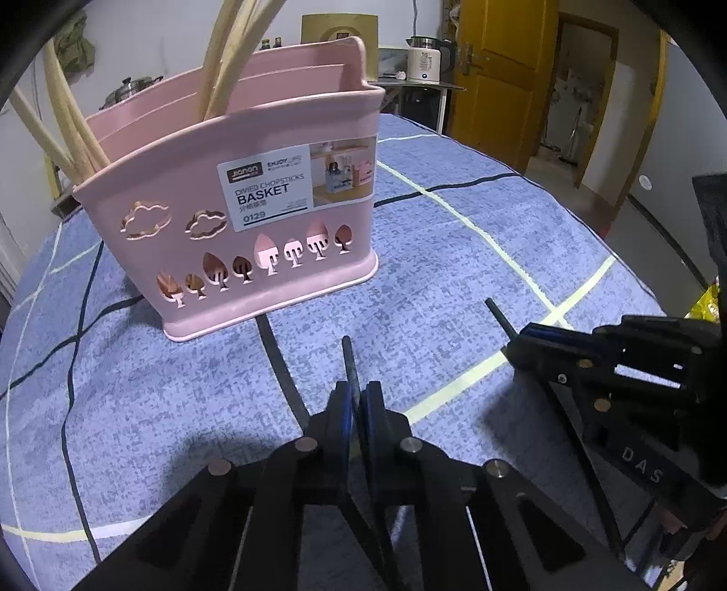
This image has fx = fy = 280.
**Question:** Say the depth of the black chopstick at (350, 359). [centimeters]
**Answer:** ~13.7 cm.

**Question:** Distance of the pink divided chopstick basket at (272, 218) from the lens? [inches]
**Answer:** ~4.6 in.

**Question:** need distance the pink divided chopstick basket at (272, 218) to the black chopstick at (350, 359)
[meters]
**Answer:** ~0.077 m.

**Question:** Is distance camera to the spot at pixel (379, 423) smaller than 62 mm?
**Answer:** No.

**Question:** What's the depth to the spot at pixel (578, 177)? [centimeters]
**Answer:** ~197.8 cm.

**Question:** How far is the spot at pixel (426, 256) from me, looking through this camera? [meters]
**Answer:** ~0.180 m.

